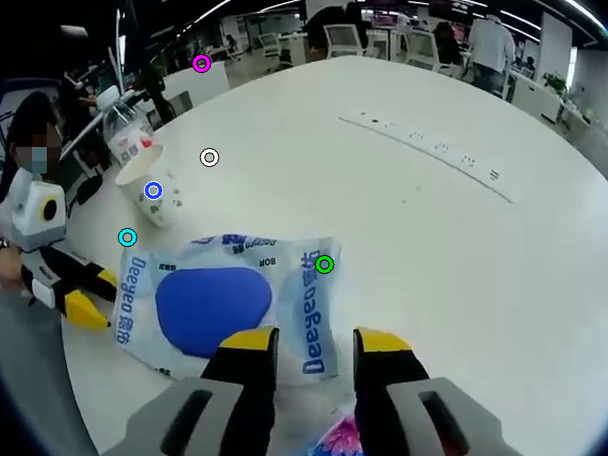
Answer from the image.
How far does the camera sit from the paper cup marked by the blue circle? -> 0.190 m.
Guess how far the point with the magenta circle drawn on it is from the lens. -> 3.754 m.
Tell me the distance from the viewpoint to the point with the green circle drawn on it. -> 0.153 m.
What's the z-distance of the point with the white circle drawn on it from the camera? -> 0.317 m.
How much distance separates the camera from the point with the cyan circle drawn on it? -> 0.238 m.
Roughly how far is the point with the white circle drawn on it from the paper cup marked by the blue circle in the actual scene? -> 0.146 m.
